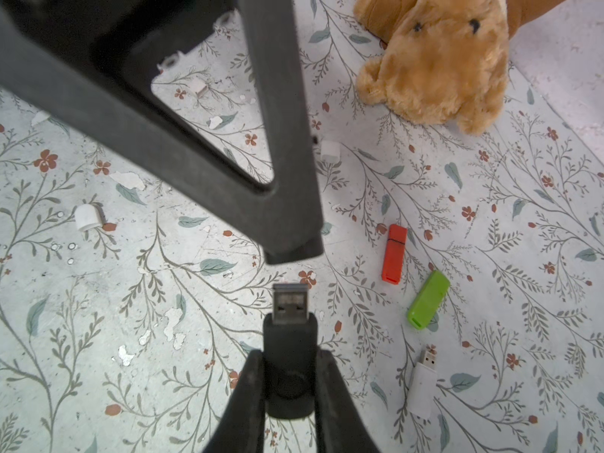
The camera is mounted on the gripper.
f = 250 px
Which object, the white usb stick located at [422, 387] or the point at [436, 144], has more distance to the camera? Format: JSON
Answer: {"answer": "point at [436, 144]"}
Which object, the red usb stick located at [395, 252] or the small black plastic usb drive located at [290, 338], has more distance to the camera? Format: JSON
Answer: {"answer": "red usb stick"}
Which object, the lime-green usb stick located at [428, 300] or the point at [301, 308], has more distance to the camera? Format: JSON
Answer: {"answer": "lime-green usb stick located at [428, 300]"}
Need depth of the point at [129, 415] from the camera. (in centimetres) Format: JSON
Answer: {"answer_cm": 18.5}
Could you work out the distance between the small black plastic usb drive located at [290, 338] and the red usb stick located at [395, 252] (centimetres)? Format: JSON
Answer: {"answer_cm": 19.4}
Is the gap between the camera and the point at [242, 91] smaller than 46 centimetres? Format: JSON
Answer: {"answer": true}
